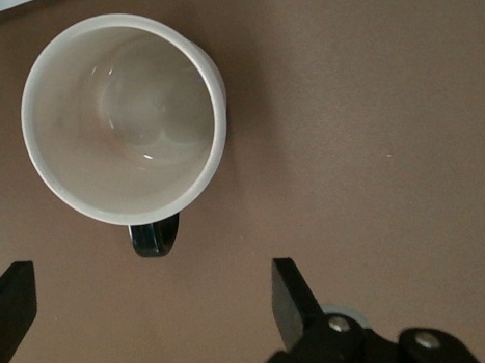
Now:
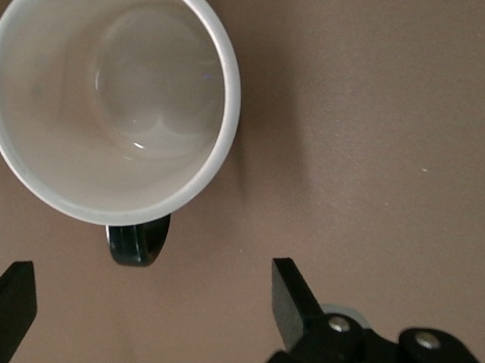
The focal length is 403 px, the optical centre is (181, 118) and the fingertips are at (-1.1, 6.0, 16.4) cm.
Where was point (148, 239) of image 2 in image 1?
[163, 233]
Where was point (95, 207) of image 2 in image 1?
[118, 212]
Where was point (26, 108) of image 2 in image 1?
[54, 136]
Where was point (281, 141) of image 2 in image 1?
[266, 141]
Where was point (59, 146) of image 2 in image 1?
[83, 164]
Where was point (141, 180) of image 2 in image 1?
[153, 186]
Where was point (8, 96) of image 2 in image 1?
[40, 128]
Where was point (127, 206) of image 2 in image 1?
[144, 208]
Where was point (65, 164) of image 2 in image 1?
[90, 179]
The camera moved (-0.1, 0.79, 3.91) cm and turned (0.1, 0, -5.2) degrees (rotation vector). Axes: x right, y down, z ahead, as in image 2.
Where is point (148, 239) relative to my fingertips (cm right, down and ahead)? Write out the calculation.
Same point in image 1: (163, 233)
Lens distortion: small
Corrected for the turn = (163, 233) rotated by (-0.1, 0, 5.2) degrees = (153, 232)
Parallax in y = 232 - 239 = -7 px, too small to triangulate
Estimated depth ≈ 18.0 cm
Right of the camera = (x - centre x) * depth / focal length = (148 - 181) * 18.0 / 403 = -1.5 cm
Down from the camera = (y - centre y) * depth / focal length = (239 - 118) * 18.0 / 403 = 5.4 cm
From the fingertips = (right, down, depth) - fingertips = (-1.5, 5.4, 18.0) - (-1.1, 6.0, 16.4) = (-0.4, -0.6, 1.6) cm
Is that point where the fingertips would close? no
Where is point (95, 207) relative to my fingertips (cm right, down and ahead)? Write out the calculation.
Same point in image 1: (118, 212)
Lens distortion: small
Corrected for the turn = (118, 212) rotated by (-0.1, 0, 5.2) degrees = (110, 207)
Parallax in x = 110 - 95 = 15 px
Pixels from centre = 110 - 181 = -71 px
Depth = (focal length * move right - pixels from centre * move ahead) / parallax = (403 * (-0.1) - (-71) * 3.91) / 15 = (-40.3 - (-277.61)) / 15 = 237.31 / 15 = 15.8 cm
Right of the camera = (x - centre x) * depth / focal length = (95 - 181) * 15.8 / 403 = -3.4 cm
Down from the camera = (y - centre y) * depth / focal length = (207 - 118) * 15.8 / 403 = 3.5 cm
From the fingertips = (right, down, depth) - fingertips = (-3.4, 3.5, 15.8) - (-1.1, 6.0, 16.4) = (-2.3, -2.5, -0.6) cm
Is that point where the fingertips would close? no
